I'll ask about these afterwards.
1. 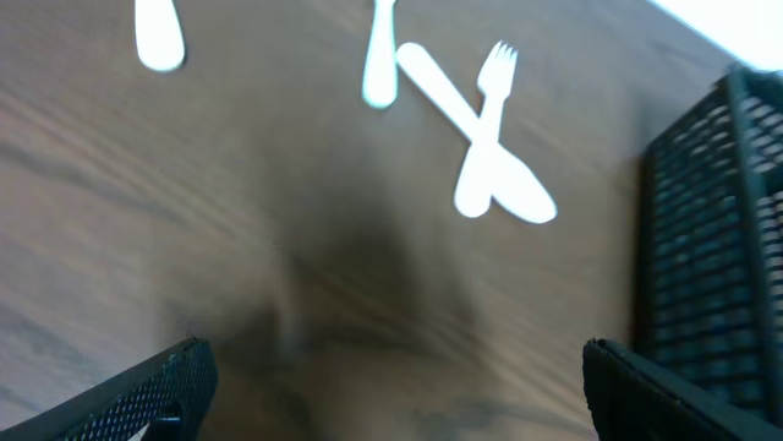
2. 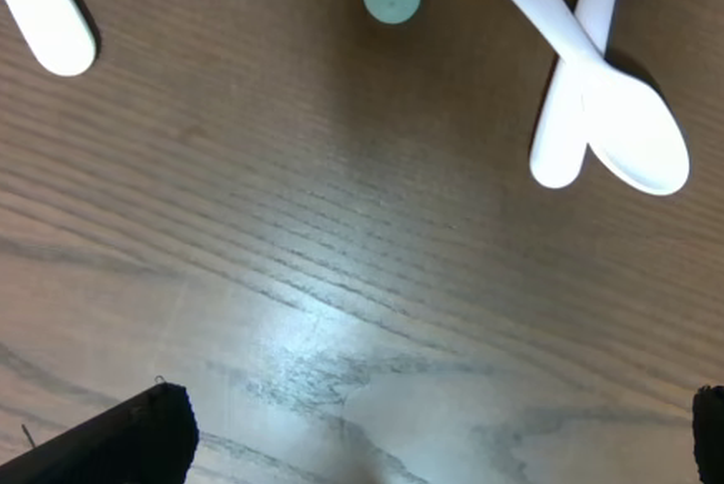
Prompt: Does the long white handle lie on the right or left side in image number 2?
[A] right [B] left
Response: B

